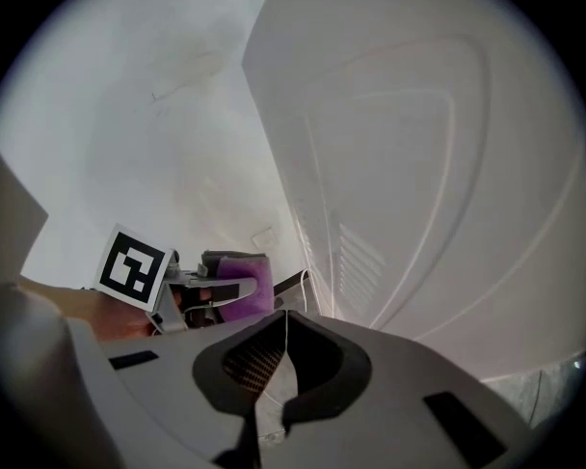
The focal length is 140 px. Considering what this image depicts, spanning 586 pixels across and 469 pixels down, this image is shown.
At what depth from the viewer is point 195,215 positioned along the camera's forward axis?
1.288ft

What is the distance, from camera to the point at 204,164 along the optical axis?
337 mm

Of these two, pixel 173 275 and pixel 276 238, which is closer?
pixel 173 275

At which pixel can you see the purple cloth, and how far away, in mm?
[261,298], 218 mm

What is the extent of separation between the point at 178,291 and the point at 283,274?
0.598 meters

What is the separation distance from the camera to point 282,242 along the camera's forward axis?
60.1 centimetres

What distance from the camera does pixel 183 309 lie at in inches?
5.29

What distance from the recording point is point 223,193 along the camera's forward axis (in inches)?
15.80

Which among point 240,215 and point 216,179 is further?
point 240,215

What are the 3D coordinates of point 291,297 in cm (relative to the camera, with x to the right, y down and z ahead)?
(-0.7, 34.6, 75.6)

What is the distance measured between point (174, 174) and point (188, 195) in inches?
2.75

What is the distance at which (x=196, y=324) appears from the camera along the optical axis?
15.5 cm

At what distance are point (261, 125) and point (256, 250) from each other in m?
0.429

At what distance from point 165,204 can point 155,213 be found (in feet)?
0.146

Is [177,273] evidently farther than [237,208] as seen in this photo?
No

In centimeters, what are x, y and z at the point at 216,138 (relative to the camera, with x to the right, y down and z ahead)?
(-20.1, -25.5, 31.8)

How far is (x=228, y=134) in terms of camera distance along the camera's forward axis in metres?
0.328

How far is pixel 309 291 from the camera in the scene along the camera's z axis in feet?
2.487
